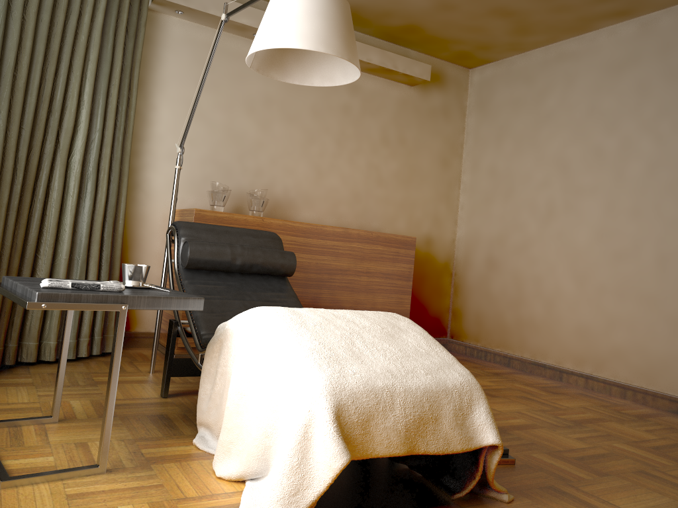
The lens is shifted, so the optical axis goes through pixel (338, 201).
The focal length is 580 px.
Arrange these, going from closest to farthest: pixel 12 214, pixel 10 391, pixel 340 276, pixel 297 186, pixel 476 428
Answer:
pixel 476 428
pixel 10 391
pixel 12 214
pixel 340 276
pixel 297 186

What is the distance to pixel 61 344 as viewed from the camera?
2146 millimetres

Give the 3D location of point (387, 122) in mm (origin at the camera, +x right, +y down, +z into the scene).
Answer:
(395, -640, 4750)

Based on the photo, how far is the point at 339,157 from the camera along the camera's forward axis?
451 centimetres

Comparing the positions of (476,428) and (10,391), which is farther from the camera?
(10,391)

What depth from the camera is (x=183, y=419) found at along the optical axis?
2.31m

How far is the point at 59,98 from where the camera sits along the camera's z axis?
116 inches

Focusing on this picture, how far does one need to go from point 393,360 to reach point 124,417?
3.86ft

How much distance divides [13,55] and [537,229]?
352 cm

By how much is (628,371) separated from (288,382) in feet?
9.33

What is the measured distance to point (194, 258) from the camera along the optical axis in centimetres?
268

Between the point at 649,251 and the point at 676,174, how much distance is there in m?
0.49

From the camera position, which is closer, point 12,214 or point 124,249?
point 12,214

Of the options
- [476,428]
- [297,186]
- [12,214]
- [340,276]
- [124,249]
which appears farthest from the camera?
[297,186]

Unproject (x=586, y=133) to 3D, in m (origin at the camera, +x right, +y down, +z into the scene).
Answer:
(1.74, -0.47, 4.11)

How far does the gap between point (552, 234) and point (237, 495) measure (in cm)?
322

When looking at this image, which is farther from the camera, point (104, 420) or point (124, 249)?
point (124, 249)

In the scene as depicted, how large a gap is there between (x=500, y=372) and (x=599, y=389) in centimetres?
65

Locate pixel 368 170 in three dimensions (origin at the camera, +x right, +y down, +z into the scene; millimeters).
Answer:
(234, -242, 4640)

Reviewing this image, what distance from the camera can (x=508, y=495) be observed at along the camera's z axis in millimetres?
1818

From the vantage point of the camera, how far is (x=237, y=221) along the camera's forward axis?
3598 mm

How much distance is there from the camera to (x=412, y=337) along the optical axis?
1954 millimetres

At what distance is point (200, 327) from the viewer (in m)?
2.42
